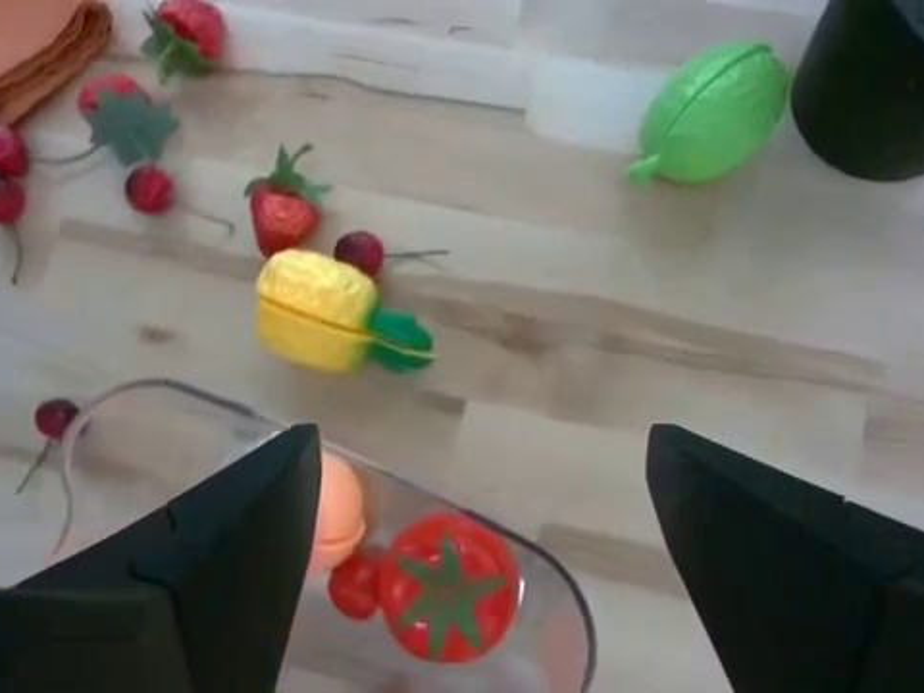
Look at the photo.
Are the fingertips left or right of the small red cherry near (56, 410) from this viewpoint?

right

Right or left? Which way must the green toy be moved for it to appear horizontally centred in the photo?

left

For the green toy to reach the small red cherry, which vertical direction in the image does it need to move?

down

